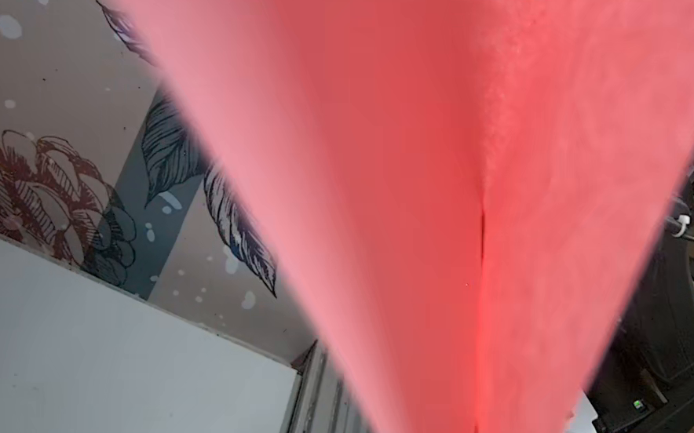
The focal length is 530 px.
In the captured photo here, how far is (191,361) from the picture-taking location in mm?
679

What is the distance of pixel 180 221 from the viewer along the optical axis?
0.733 m

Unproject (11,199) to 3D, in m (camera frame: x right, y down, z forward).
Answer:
(-0.385, -0.025, 0.747)

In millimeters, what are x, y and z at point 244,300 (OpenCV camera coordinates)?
(-125, 101, 775)

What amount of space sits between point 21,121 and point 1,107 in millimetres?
22

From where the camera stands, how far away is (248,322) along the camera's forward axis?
2.590 feet

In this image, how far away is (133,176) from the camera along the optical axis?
0.713 m

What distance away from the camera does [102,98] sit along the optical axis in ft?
2.206

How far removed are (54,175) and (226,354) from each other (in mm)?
284

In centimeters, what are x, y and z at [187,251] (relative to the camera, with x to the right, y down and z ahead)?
(-19.2, 3.7, 75.1)

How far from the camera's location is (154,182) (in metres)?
0.712

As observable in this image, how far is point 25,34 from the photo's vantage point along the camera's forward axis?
0.652 meters

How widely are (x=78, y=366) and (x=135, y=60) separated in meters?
0.304

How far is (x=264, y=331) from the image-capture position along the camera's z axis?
2.605ft

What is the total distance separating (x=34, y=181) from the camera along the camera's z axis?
732 millimetres
